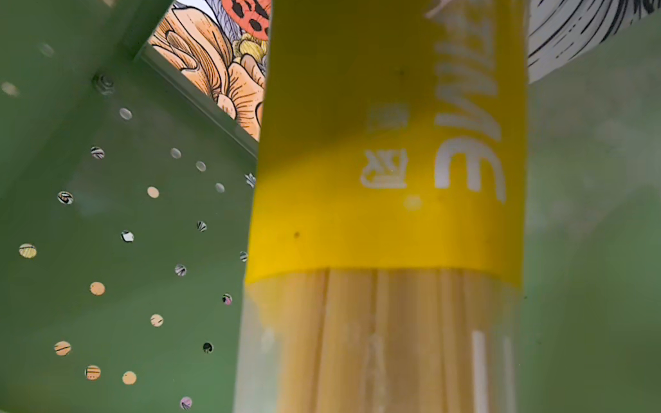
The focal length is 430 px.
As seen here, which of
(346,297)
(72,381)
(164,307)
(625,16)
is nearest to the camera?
(346,297)

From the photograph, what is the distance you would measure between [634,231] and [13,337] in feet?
0.78

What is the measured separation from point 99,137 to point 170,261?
0.222 ft

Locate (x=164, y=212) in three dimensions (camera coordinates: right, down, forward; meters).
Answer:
(-0.090, 0.006, 0.252)

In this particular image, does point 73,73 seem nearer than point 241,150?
Yes

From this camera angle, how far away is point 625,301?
4.86 inches

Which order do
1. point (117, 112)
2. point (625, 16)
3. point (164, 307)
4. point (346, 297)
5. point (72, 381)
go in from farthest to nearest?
point (625, 16), point (117, 112), point (164, 307), point (72, 381), point (346, 297)

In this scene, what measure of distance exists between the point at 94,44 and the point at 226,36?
237 millimetres

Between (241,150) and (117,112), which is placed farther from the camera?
(241,150)

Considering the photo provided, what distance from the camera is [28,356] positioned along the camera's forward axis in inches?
7.18

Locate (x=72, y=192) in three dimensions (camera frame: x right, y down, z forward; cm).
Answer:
(-12.3, -0.4, 22.5)

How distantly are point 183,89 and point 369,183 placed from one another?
0.24m

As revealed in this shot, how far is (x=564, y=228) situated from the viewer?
0.516ft

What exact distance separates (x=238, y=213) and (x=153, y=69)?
89 mm

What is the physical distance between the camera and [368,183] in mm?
82

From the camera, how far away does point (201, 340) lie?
234 millimetres

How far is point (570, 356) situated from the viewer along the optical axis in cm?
12.5

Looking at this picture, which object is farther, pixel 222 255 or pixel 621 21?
pixel 621 21

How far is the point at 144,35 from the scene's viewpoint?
0.26 metres

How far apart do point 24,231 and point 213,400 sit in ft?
0.37

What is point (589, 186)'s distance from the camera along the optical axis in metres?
0.16

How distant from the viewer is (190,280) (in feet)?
0.80

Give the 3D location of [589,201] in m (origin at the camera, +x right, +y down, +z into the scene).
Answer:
(0.097, -0.001, 0.157)
